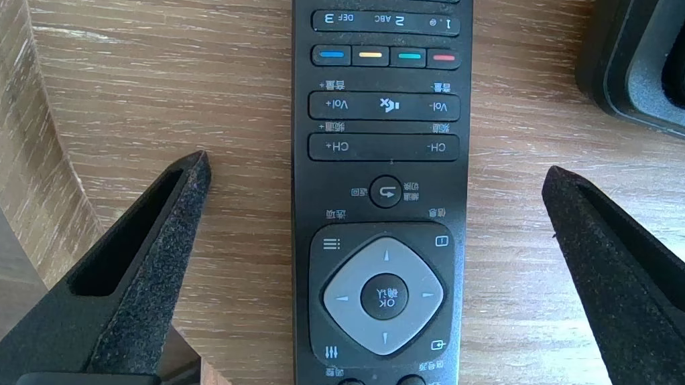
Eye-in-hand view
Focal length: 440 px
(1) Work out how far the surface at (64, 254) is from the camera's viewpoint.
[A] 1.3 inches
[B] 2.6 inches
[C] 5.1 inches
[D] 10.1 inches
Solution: [C]
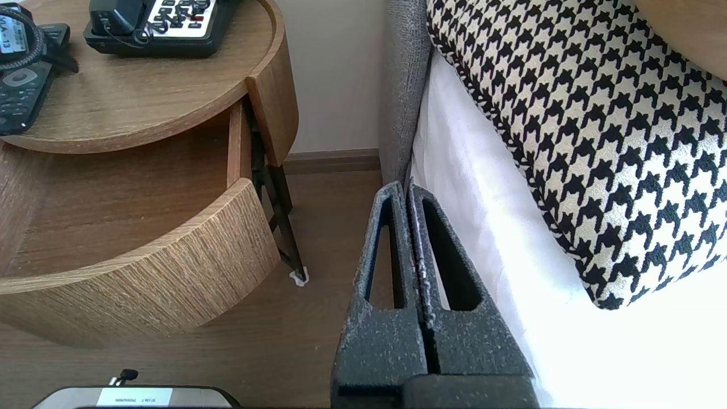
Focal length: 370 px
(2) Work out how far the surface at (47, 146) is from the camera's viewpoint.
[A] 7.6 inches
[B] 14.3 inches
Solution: [B]
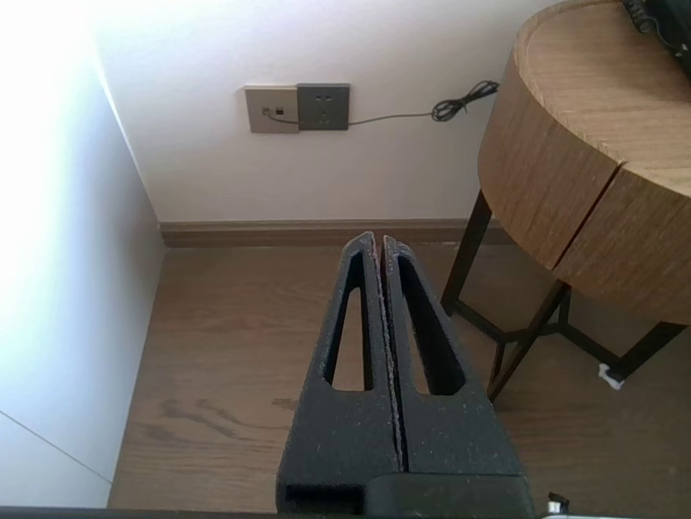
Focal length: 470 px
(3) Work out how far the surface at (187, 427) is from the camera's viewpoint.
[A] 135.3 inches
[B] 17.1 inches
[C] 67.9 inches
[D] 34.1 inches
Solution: [D]
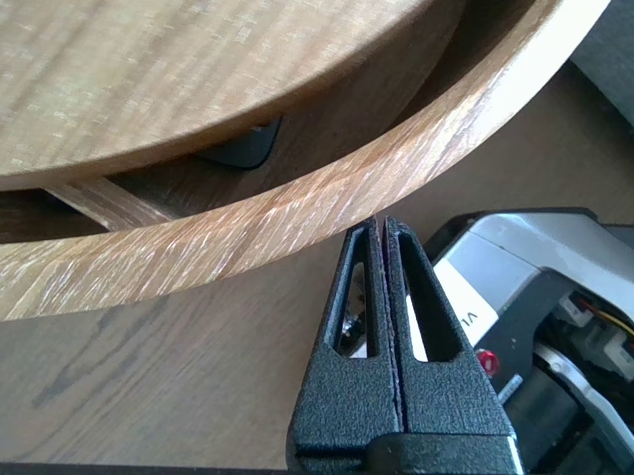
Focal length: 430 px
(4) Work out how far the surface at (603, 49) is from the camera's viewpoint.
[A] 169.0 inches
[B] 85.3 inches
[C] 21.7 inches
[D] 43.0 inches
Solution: [C]
